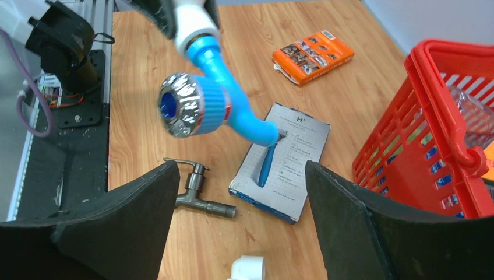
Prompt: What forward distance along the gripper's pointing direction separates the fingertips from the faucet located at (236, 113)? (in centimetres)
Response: 4.2

